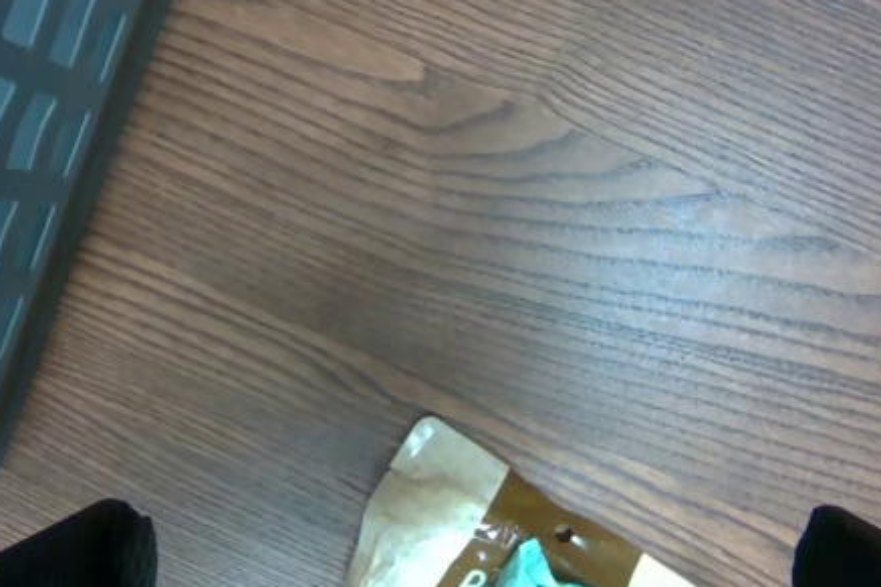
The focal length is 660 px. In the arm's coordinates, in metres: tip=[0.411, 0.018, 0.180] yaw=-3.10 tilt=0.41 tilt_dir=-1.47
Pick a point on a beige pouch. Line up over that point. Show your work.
Beige pouch: pixel (458, 509)
Spot straight below the gripper: (468, 367)
Error right in the picture ~ -0.003 m
Error up in the picture ~ -0.056 m
Picture right, in the arm's axes = (cos(yaw), sin(yaw)) = (cos(-3.10), sin(-3.10)) = (-0.999, -0.042)
Picture up, in the arm's axes = (-sin(yaw), cos(yaw)) = (0.042, -0.999)
Move = error right * picture right + error up * picture up = -0.003 * (-0.999, -0.042) + (-0.056) * (0.042, -0.999) = (0.001, 0.056) m
Goal = tip + move = (0.411, 0.018) + (0.001, 0.056) = (0.412, 0.074) m
Length of the move = sqrt(0.001**2 + 0.056**2) = 0.056 m
Lined up already (within 0.02 m)? 0.056 >= 0.02, so no
